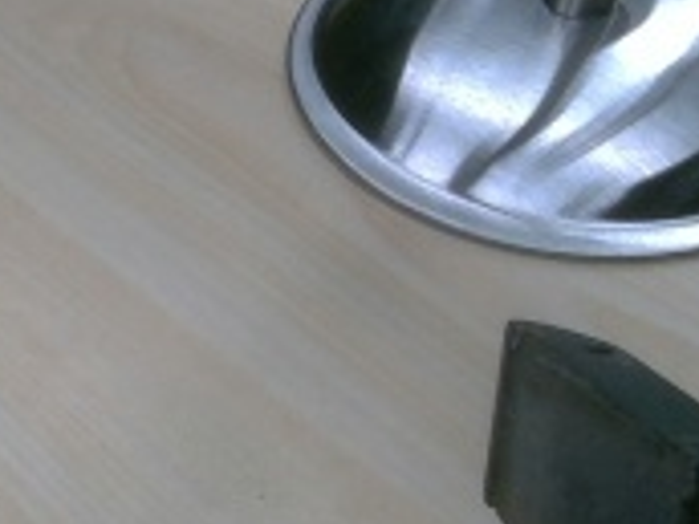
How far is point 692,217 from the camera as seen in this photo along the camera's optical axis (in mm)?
226

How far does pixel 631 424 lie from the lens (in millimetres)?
84

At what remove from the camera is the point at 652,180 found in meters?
0.231

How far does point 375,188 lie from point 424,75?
0.039 m

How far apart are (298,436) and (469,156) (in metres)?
0.087

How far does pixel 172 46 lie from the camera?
0.262m

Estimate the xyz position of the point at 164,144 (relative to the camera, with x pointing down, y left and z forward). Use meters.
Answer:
(-0.032, 0.050, 0.235)

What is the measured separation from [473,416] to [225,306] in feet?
0.193

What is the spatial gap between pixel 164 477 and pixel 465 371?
6.8 cm

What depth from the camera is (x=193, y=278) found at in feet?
0.681

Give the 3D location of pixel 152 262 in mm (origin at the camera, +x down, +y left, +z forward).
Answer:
(0, 47, 210)

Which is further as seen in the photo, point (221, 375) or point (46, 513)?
point (221, 375)

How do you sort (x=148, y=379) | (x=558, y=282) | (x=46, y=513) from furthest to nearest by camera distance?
(x=558, y=282), (x=148, y=379), (x=46, y=513)

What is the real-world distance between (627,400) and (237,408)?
112mm

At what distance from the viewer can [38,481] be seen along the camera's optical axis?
17.1 centimetres

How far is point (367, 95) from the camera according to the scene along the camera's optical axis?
242 millimetres

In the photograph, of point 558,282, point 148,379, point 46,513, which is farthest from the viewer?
point 558,282

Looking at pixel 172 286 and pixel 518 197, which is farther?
pixel 518 197

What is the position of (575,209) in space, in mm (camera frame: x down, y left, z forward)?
(-12, -51, 224)

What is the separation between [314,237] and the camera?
218 millimetres

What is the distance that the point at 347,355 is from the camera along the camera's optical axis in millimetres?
198

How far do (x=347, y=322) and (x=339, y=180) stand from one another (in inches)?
1.74
